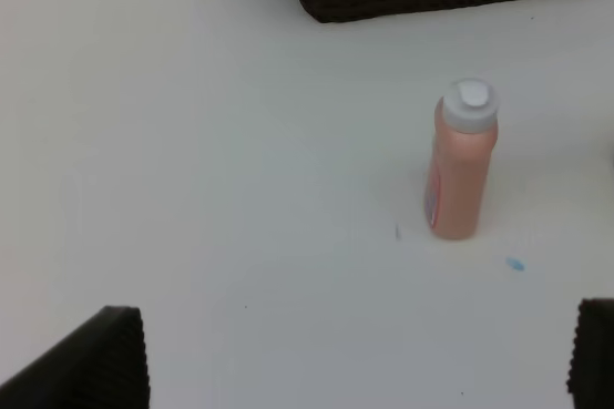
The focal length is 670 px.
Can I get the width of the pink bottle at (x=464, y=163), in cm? 3.2
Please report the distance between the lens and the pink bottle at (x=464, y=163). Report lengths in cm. 35.7
